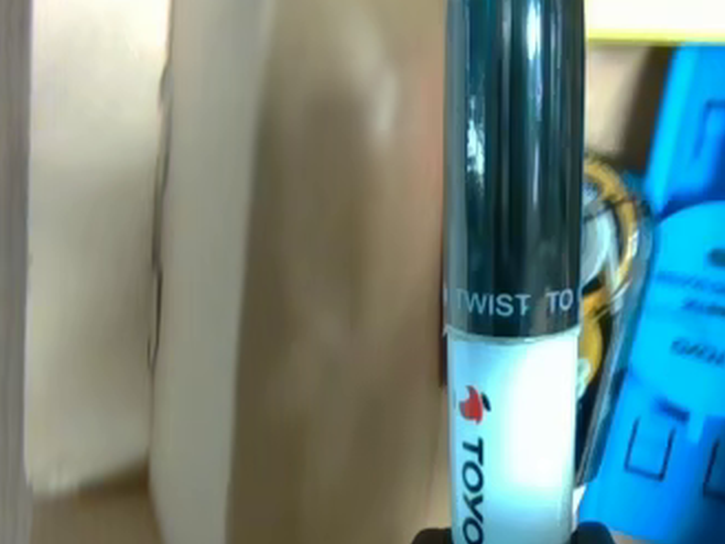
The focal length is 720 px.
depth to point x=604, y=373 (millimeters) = 179
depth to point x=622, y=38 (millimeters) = 176
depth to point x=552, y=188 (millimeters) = 72
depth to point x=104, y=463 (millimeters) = 272
